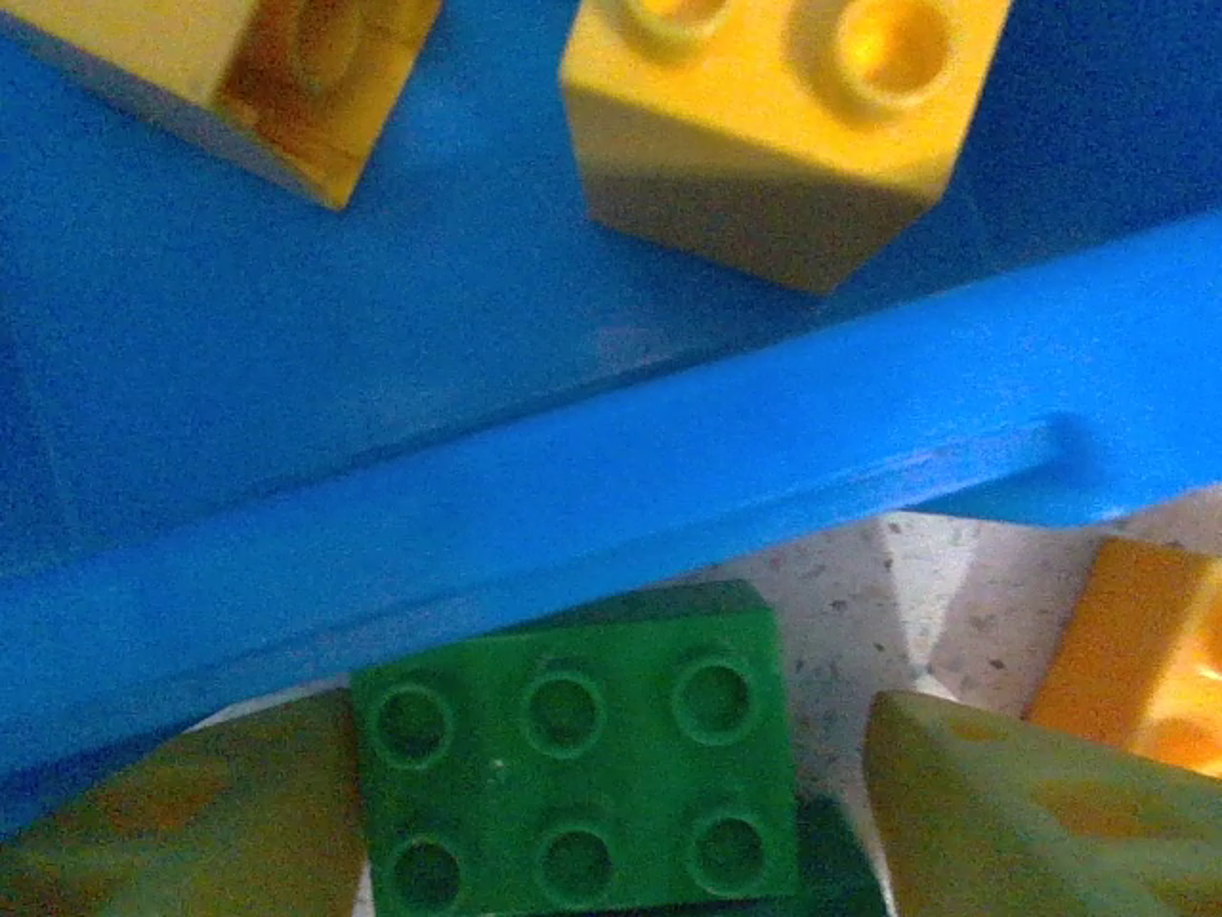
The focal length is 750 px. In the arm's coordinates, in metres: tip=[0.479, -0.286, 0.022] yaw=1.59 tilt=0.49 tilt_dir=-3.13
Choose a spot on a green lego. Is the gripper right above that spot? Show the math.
Green lego: pixel (583, 765)
Going straight down, the gripper lands at: (621, 730)
Gap right in the picture ≈ -0.004 m
Gap up in the picture ≈ 0.001 m
Picture right, in the arm's axes = (cos(yaw), sin(yaw)) = (cos(1.59), sin(1.59)) = (-0.019, 1.000)
Picture up, in the arm's axes = (-sin(yaw), cos(yaw)) = (-1.000, -0.019)
Move = gap right × picture right + gap up × picture up = -0.004 × (-0.019, 1.000) + 0.001 × (-1.000, -0.019) = (-0.001, -0.004) m
Goal = tip + move = (0.479, -0.286) + (-0.001, -0.004) = (0.478, -0.290) m
Length of the move = √((-0.001)² + (-0.004)²) = 0.004 m
Lined up (within 0.02 m)? 0.004 < 0.02, so yes
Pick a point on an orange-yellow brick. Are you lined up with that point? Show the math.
Orange-yellow brick: pixel (1135, 677)
Going straight down, the gripper lands at: (621, 730)
Gap right in the picture ≈ 0.058 m
Gap up in the picture ≈ 0.010 m
Picture right, in the arm's axes = (cos(yaw), sin(yaw)) = (cos(1.59), sin(1.59)) = (-0.019, 1.000)
Picture up, in the arm's axes = (-sin(yaw), cos(yaw)) = (-1.000, -0.019)
Move = gap right × picture right + gap up × picture up = 0.058 × (-0.019, 1.000) + 0.010 × (-1.000, -0.019) = (-0.011, 0.058) m
Goal = tip + move = (0.479, -0.286) + (-0.011, 0.058) = (0.468, -0.228) m
Length of the move = √((-0.011)² + 0.058²) = 0.059 m
Lined up (within 0.02 m)? 0.059 ≥ 0.02, so no
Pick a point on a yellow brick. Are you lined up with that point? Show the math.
Yellow brick: pixel (766, 138)
Going straight down, the gripper lands at: (621, 730)
Gap right in the picture ≈ 0.011 m
Gap up in the picture ≈ 0.059 m
Picture right, in the arm's axes = (cos(yaw), sin(yaw)) = (cos(1.59), sin(1.59)) = (-0.019, 1.000)
Picture up, in the arm's axes = (-sin(yaw), cos(yaw)) = (-1.000, -0.019)
Move = gap right × picture right + gap up × picture up = 0.011 × (-0.019, 1.000) + 0.059 × (-1.000, -0.019) = (-0.059, 0.010) m
Goal = tip + move = (0.479, -0.286) + (-0.059, 0.010) = (0.420, -0.276) m
Length of the move = √((-0.059)² + 0.010²) = 0.060 m
Lined up (within 0.02 m)? 0.060 ≥ 0.02, so no
